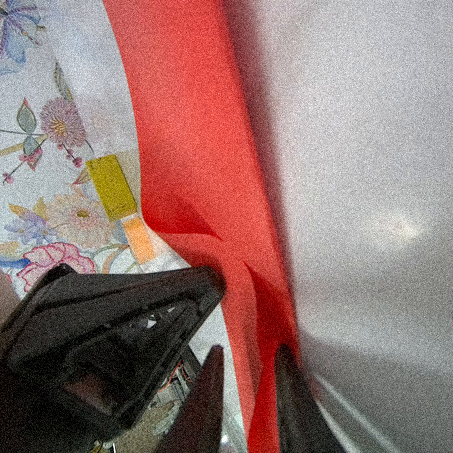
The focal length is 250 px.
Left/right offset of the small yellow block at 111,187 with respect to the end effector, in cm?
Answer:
left by 14.1
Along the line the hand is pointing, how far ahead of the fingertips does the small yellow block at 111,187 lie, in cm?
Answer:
19.0
